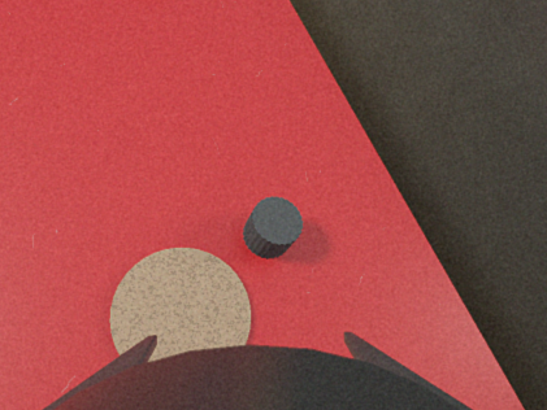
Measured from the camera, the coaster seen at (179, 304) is 29.0 cm away.
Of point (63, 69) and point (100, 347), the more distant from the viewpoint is point (63, 69).
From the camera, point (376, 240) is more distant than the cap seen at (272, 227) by 6.0 cm.
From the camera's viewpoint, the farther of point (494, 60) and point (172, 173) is point (494, 60).
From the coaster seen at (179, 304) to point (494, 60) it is 54.9 cm.
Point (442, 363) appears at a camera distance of 33.4 cm.
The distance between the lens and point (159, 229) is 31.5 cm.
